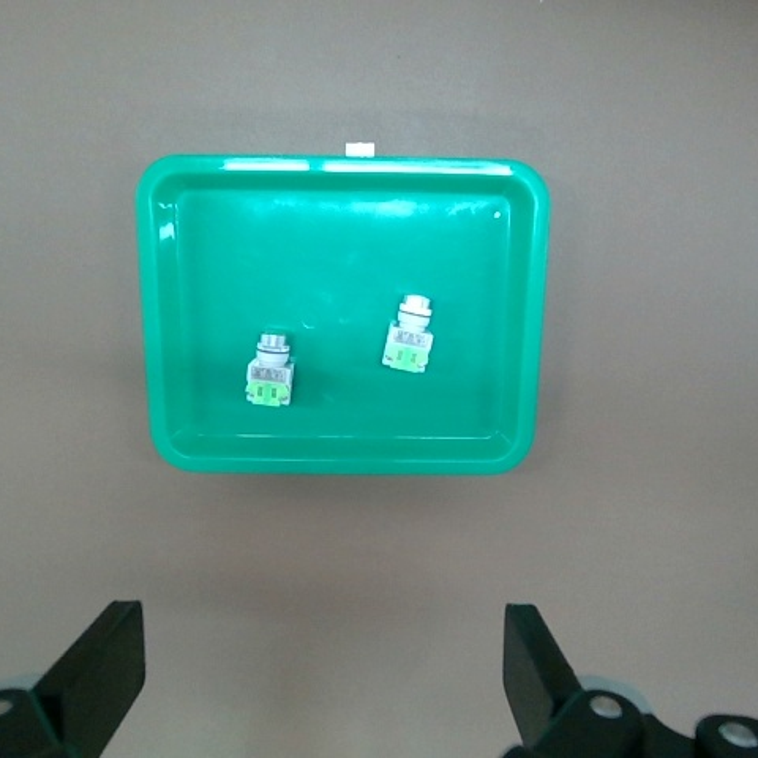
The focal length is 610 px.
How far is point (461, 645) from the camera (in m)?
0.608
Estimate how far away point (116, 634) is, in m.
0.134
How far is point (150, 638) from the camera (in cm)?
60.3
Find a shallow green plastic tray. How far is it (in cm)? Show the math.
Position in the image: (308, 248)
Opposite edges: (144, 313), (542, 317)
Size in the image = sqrt((542 - 144)**2 + (317 - 313)**2) = 398 px
Real size ~ 33.0 cm
Depth = focal length * real size / size in the image = 610 * 33.0 / 398 = 50.6 cm
